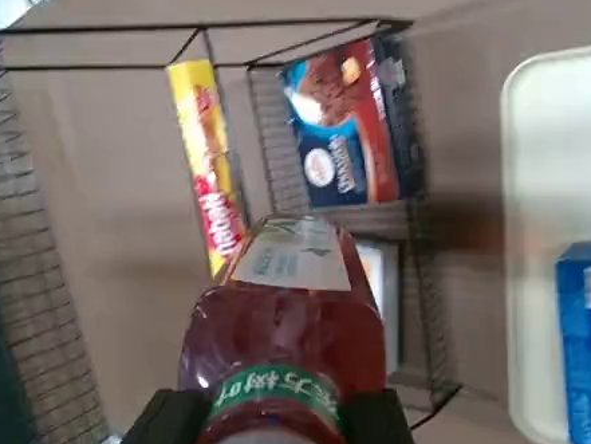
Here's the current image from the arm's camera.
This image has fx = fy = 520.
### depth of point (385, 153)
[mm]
I'd estimate 502 millimetres.

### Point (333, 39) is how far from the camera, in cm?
About 58.2 centimetres.

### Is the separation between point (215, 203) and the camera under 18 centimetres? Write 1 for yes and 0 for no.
0

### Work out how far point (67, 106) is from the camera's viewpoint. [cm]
102.0 centimetres, roughly.

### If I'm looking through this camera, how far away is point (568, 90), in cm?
43.7 centimetres or so.

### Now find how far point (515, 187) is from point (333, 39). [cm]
approx 25.6 centimetres

